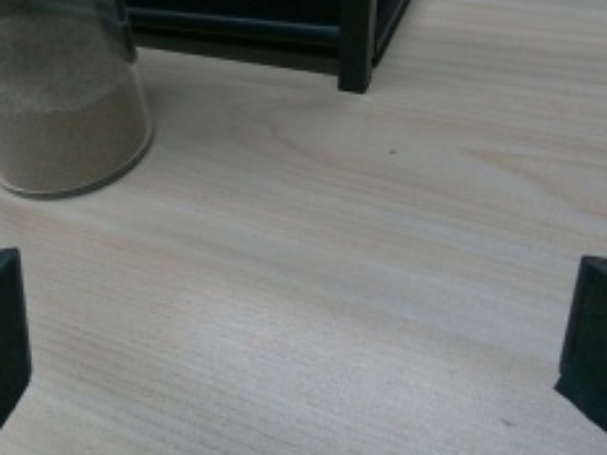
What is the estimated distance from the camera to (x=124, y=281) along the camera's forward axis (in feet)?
0.625

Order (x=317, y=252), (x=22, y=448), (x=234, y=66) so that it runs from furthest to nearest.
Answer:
(x=234, y=66) → (x=317, y=252) → (x=22, y=448)

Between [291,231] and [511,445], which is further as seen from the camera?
[291,231]

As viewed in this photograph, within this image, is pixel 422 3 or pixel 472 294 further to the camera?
pixel 422 3

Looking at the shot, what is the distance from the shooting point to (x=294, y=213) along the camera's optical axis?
0.700ft

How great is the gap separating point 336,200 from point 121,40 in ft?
0.330

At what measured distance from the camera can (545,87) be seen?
10.56 inches

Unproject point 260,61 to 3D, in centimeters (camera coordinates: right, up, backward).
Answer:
(-2.3, 8.5, -28.9)

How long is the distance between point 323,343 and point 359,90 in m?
0.136

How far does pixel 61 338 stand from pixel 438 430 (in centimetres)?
11.6

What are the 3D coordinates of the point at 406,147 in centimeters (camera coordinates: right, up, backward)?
(4.2, 3.3, -23.9)

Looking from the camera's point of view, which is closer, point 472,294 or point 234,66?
point 472,294

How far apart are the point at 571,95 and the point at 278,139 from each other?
131mm

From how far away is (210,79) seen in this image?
0.278m

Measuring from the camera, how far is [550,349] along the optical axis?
174 mm

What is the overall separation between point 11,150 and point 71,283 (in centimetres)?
5.8

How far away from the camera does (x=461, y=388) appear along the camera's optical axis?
16.5 centimetres

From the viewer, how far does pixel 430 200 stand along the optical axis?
21.8 cm

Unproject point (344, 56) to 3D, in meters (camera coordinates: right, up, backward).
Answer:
(0.017, 0.076, -0.256)

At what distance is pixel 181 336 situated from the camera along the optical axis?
0.176m

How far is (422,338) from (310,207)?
2.60 inches

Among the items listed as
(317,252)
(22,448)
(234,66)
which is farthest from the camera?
(234,66)

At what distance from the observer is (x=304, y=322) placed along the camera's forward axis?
0.180 m
